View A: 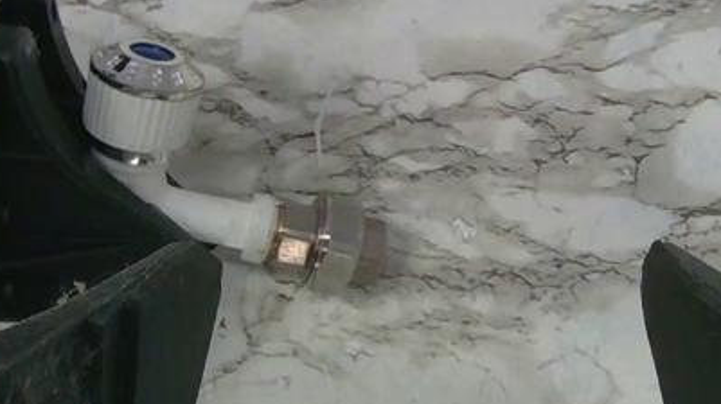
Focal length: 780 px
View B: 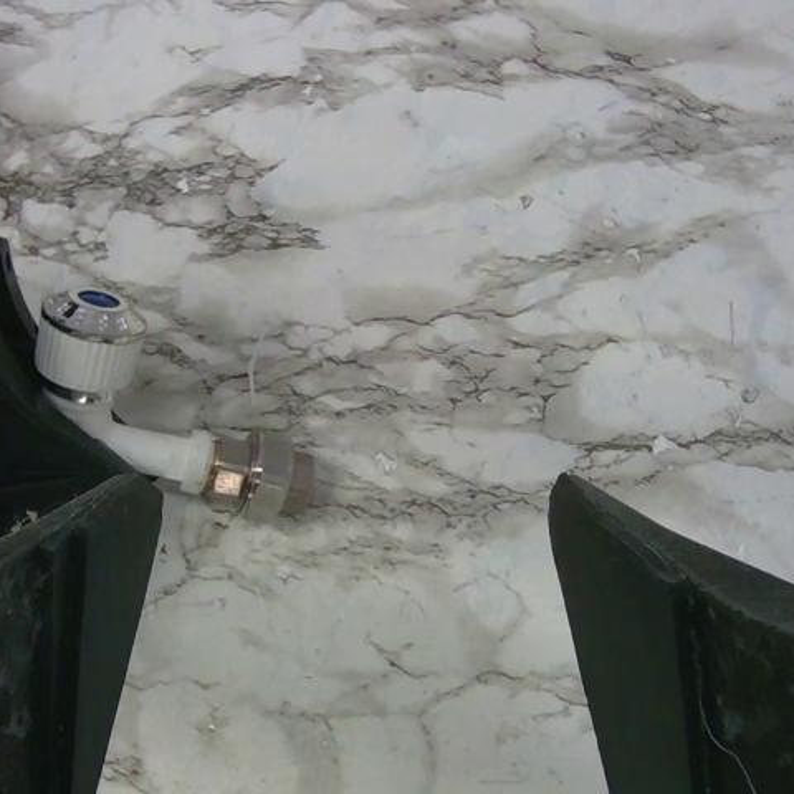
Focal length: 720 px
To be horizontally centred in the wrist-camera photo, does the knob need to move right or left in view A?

right

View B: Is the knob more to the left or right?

left

